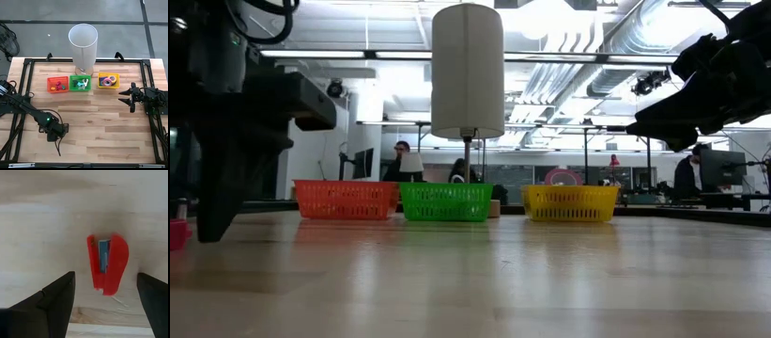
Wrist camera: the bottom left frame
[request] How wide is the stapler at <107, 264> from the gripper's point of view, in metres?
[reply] Around 0.023 metres, I'd say.
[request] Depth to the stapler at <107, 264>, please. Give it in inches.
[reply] 3.7 inches from the camera.
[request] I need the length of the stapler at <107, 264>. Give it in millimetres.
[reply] That's around 38 millimetres.
